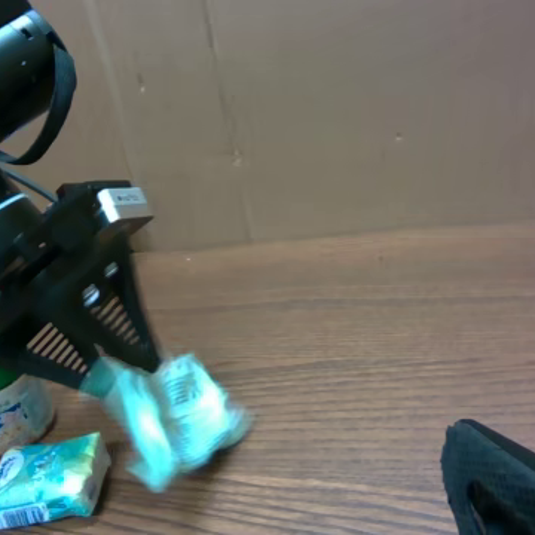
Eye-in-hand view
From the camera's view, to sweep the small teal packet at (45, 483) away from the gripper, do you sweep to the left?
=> yes
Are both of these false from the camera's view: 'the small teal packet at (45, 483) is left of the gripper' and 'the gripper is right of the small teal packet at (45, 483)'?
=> no
